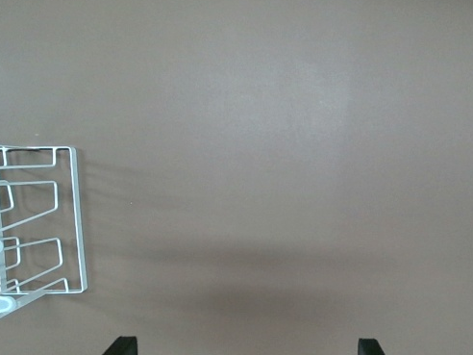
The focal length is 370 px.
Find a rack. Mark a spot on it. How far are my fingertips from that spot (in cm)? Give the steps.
Where the fingertips would meet: pixel (249, 346), depth ≈ 16.4 cm
Rack: pixel (35, 224), depth ≈ 58.0 cm
Ahead = object depth - fingertip depth = 58.0 - 16.4 = 41.6 cm
Right of the fingertips ≈ -36.3 cm
Down from the fingertips ≈ -3.2 cm
Straight-line distance = √(ahead² + right² + down²) = √(41.6² + (-36.3)² + (-3.2)²) = 55.3 cm
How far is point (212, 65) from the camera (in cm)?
54.9
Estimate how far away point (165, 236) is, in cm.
58.0
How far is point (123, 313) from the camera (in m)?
0.60
